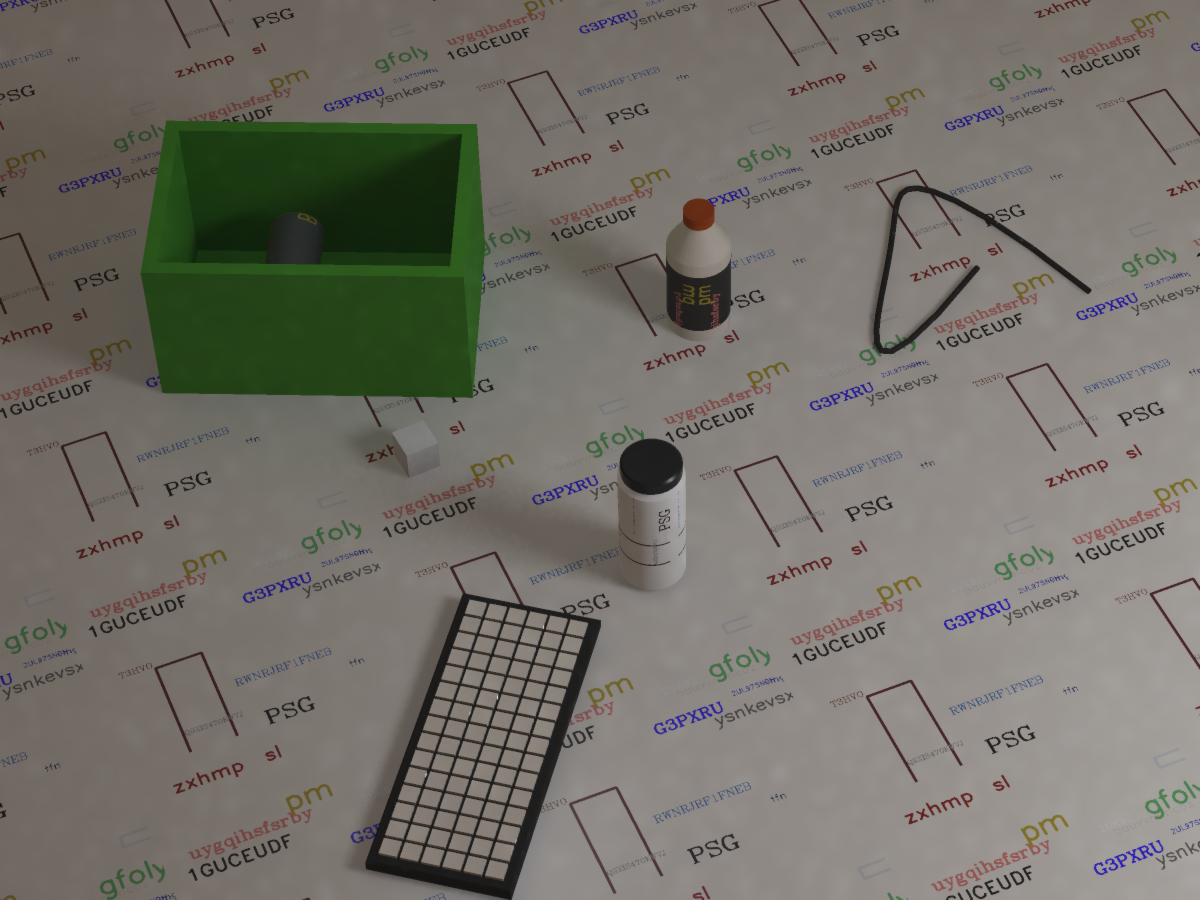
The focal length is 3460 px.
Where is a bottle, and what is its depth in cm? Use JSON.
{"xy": [698, 274], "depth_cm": 329.3}
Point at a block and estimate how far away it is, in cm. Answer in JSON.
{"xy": [416, 449], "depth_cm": 324.3}
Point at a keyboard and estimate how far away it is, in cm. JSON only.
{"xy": [484, 747], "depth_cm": 304.2}
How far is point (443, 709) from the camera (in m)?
3.07
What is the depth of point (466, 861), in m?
2.97
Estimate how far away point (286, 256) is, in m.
3.33
